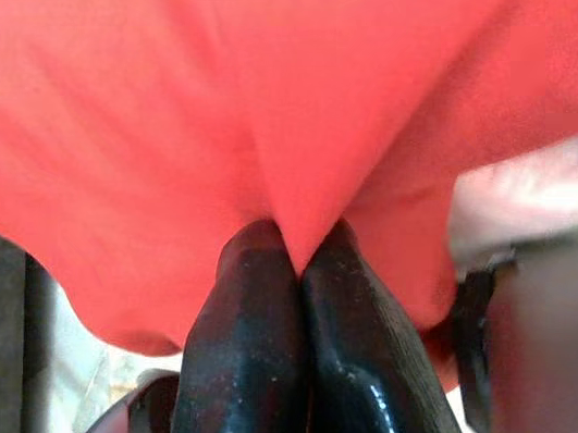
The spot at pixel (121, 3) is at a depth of 4 inches.
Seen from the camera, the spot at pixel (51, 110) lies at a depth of 4 inches.
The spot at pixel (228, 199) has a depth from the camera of 4 inches.
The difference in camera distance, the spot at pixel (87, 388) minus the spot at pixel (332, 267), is 31 inches.
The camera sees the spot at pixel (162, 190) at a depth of 4 inches.
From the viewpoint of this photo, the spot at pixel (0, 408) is 35 inches away.
